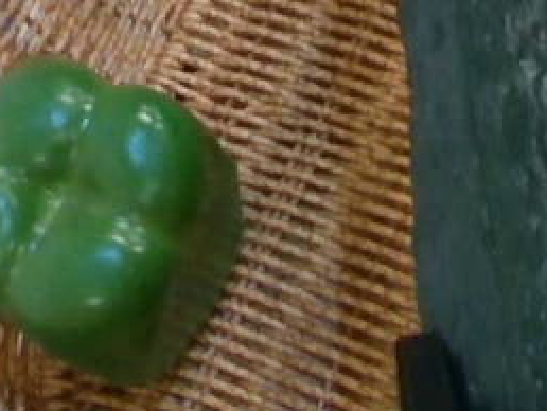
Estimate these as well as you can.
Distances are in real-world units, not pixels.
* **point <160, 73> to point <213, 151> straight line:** 8.1 centimetres
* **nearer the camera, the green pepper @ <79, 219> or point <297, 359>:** the green pepper @ <79, 219>
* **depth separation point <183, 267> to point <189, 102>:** 7.8 centimetres
